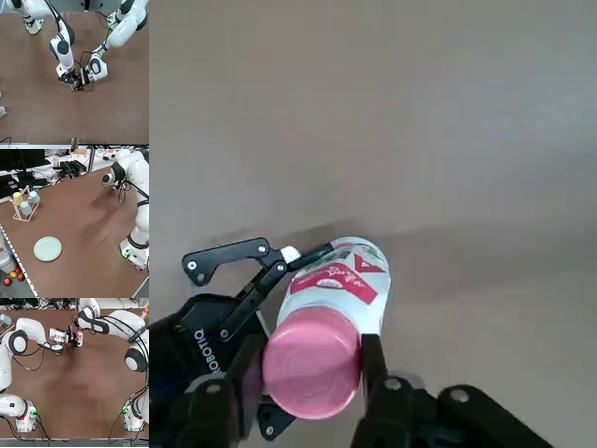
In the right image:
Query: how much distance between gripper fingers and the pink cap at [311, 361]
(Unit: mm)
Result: 17 millimetres
